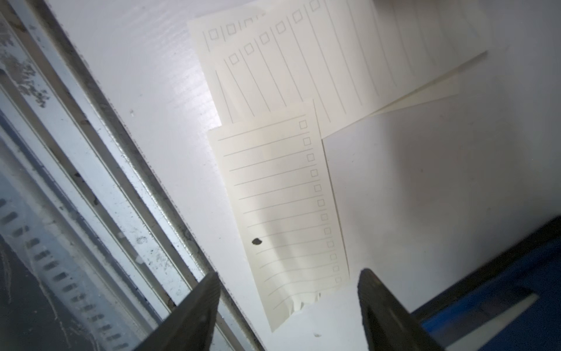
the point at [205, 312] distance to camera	8.3 cm
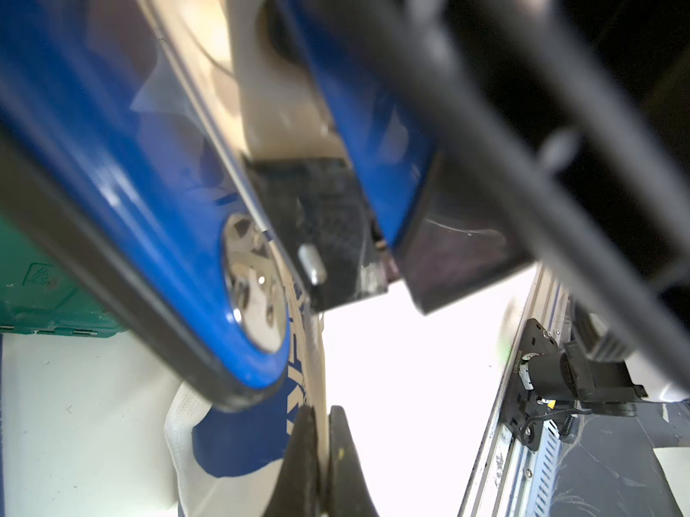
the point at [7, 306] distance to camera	19.2 cm
